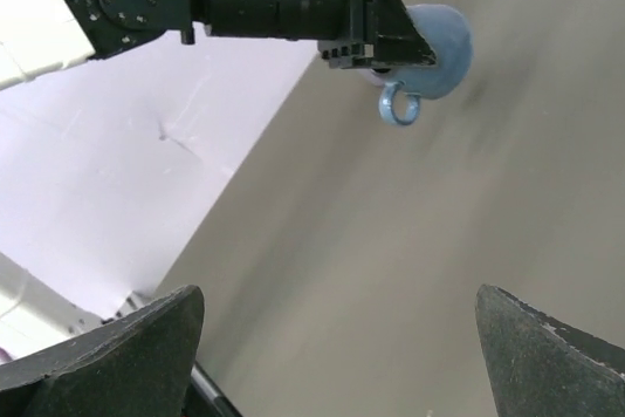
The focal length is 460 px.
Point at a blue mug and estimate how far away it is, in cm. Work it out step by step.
Location: (441, 24)
Edge pixels: (391, 123), (454, 10)
Span in the image = sqrt((454 - 391)^2 + (123 - 10)^2) = 129 px
Real span: about 12.0 cm
Distance from the camera = focal length * real span / span in the image = 460 * 12.0 / 129 = 42.8 cm
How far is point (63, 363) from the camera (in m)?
0.082
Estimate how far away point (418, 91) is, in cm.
46.5
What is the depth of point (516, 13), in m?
0.569
